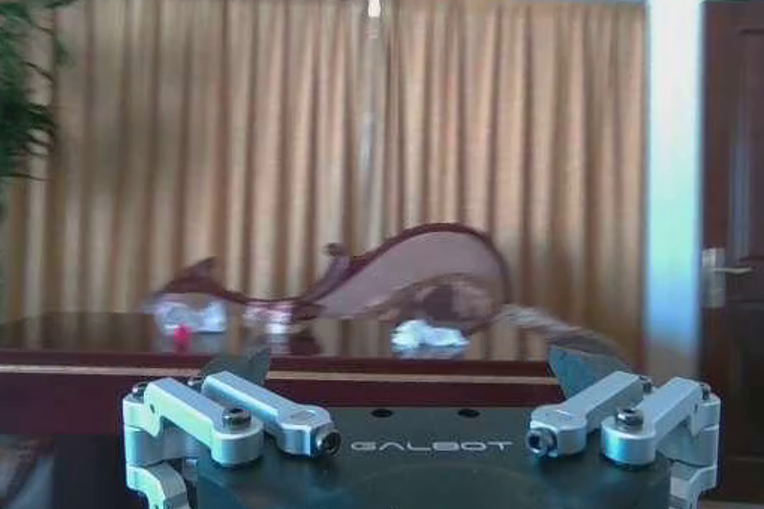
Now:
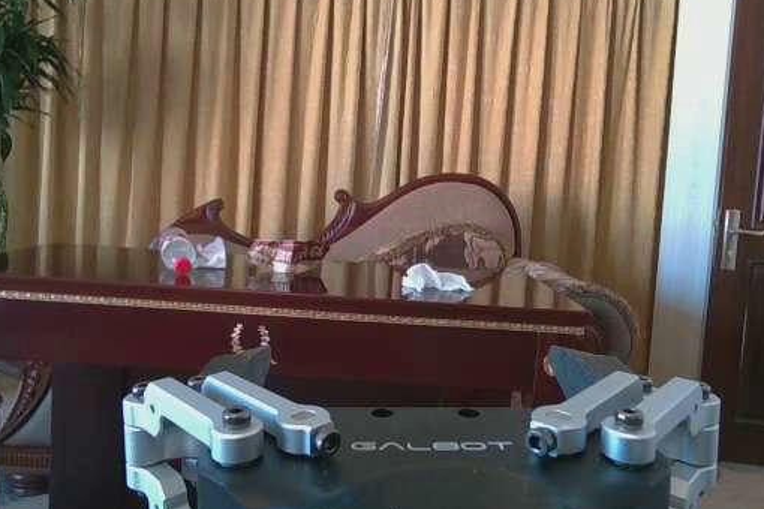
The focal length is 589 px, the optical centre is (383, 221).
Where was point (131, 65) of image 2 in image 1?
[122, 128]
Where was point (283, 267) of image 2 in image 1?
[279, 328]
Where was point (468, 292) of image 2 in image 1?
[461, 346]
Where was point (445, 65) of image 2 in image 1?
[429, 117]
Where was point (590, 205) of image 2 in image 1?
[577, 249]
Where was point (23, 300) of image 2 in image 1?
[21, 372]
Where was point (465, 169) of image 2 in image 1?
[452, 218]
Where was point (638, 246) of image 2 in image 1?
[627, 288]
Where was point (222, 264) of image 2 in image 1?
[218, 328]
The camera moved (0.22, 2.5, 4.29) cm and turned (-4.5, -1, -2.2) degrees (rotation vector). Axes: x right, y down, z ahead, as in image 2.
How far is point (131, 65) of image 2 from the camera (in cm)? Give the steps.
Match in image 1: (122, 128)
Lens distortion: small
With the camera's turn undone = (122, 128) rotated by (4.5, 1, 2.2) degrees = (135, 71)
Parallax in y = 71 - 65 = 6 px, too small to triangulate
Depth by eye ≈ 307.0 cm
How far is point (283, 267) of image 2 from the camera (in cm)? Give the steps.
Match in image 1: (279, 328)
Lens distortion: small
With the camera's turn undone = (279, 328) rotated by (4.5, 1, 2.2) degrees = (288, 277)
Parallax in y = 277 - 267 = 10 px
Pixels from centre = 277 - 221 = 56 px
Depth = (focal length * move down - pixels from centre * move ahead) / parallax = (589 * 2.5 - 56 * 4.29) / 10 = (1472.5 - 240.24) / 10 = 1232.26 / 10 = 123.2 cm
